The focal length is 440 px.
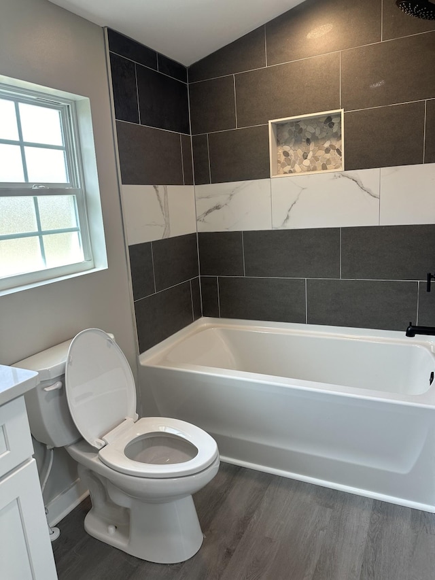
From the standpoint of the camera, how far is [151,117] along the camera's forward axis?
260cm

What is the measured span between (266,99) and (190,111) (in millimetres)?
544

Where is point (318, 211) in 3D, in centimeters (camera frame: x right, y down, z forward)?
(62, -49, 274)

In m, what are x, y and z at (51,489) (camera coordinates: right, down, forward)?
(-0.78, 0.94, 2.09)

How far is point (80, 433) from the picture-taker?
72.1 inches

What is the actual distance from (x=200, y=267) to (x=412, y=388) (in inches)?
62.4

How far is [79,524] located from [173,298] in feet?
4.52

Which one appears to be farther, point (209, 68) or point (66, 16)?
point (209, 68)

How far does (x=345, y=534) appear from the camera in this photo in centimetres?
190

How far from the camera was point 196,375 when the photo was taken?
2420 millimetres

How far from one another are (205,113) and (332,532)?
2505 mm

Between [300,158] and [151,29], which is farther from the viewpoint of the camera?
[300,158]

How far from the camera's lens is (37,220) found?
206cm

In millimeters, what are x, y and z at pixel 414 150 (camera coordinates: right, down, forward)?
(1082, -766, 2438)

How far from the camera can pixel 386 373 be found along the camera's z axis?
2654 millimetres

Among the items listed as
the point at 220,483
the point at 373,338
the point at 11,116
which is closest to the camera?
the point at 11,116

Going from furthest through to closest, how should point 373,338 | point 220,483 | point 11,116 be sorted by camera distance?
point 373,338
point 220,483
point 11,116

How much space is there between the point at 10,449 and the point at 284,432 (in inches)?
55.5

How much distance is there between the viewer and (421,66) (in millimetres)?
2344

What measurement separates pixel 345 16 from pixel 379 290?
1558 millimetres

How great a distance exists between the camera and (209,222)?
121 inches

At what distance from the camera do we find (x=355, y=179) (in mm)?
2602

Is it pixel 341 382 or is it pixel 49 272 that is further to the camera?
pixel 341 382
